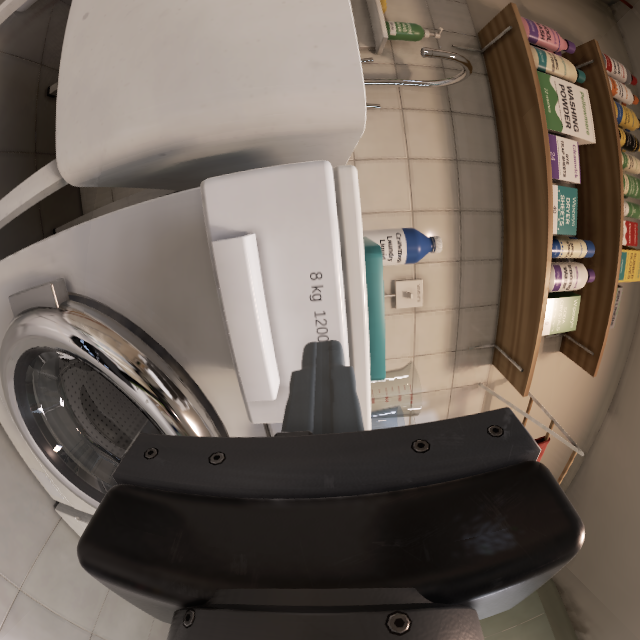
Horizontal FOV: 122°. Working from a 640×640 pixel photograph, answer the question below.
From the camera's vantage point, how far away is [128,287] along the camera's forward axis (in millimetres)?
279

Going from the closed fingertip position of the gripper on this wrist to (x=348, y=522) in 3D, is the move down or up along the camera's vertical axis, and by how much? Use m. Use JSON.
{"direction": "down", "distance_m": 0.018}

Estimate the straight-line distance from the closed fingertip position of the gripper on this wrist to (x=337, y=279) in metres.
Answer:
0.071

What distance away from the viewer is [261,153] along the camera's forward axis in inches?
11.88

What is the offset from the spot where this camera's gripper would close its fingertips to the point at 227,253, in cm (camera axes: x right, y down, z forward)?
(-6.0, -6.2, 1.7)

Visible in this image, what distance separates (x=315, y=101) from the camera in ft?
0.649

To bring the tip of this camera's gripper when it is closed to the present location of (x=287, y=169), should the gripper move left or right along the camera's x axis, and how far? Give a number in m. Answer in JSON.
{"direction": "left", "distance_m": 0.024}

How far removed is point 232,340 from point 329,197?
0.118 metres

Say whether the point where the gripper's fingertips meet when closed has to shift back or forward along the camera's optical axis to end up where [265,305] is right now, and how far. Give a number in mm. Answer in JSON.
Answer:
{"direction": "forward", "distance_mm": 54}

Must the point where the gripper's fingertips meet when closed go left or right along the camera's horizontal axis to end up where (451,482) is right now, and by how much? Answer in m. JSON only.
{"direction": "right", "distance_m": 0.026}

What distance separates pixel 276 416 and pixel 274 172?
199 millimetres

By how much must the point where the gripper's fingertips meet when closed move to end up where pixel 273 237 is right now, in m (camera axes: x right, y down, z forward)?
(-0.035, -0.077, 0.039)

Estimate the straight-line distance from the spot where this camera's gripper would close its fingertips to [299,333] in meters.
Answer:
0.067

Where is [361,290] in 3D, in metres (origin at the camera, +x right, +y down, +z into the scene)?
(0.039, -0.028, 0.279)

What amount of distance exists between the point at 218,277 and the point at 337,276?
0.082 meters

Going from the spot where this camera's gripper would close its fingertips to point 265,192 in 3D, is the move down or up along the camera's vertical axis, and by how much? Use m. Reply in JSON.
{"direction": "up", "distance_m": 0.107}

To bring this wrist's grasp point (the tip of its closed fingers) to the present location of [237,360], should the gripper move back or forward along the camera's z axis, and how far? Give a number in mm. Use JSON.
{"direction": "forward", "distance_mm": 44}

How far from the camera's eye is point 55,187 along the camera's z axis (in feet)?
0.826

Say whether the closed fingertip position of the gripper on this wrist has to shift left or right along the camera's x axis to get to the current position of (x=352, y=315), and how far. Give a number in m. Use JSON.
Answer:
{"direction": "right", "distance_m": 0.029}

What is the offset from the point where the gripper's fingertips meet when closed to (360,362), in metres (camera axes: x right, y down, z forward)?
(0.039, 0.024, 0.143)
